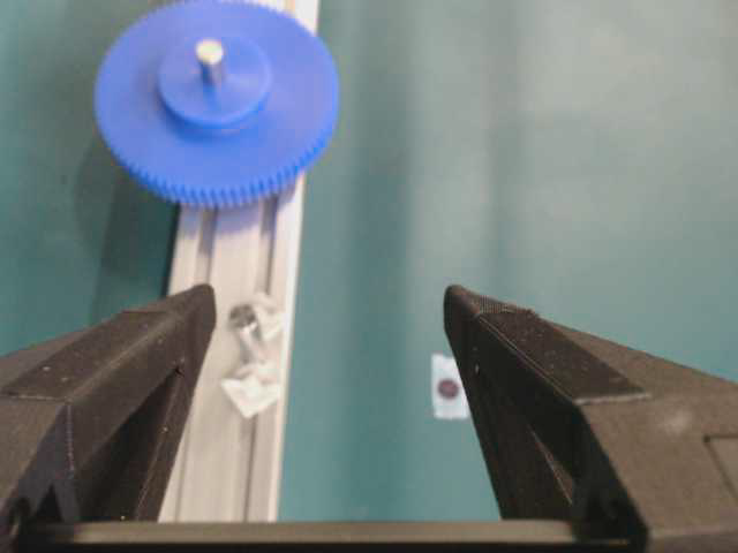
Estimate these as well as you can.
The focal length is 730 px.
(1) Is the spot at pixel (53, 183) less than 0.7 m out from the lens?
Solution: Yes.
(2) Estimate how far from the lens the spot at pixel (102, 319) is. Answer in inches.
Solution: The camera is 14.8 in from the spot at pixel (102, 319).
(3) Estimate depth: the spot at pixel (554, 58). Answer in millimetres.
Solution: The spot at pixel (554, 58) sits about 460 mm away.
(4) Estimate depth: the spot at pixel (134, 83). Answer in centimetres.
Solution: Around 36.1 cm.
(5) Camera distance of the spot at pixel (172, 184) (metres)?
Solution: The camera is 0.348 m from the spot at pixel (172, 184).
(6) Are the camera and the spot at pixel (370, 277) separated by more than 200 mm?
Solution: Yes.
